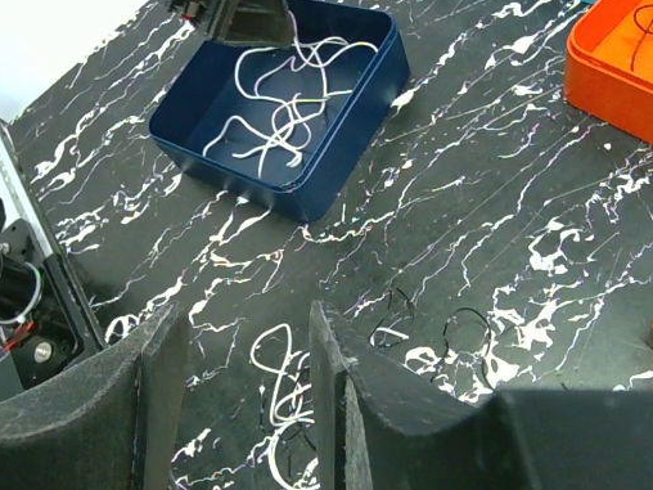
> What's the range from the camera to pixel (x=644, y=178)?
0.413 m
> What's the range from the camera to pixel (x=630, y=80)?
0.389 m
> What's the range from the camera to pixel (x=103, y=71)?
0.665 m
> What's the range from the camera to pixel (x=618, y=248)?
0.398 m
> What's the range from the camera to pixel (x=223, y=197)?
0.523 m
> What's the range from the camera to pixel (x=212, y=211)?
0.520 m
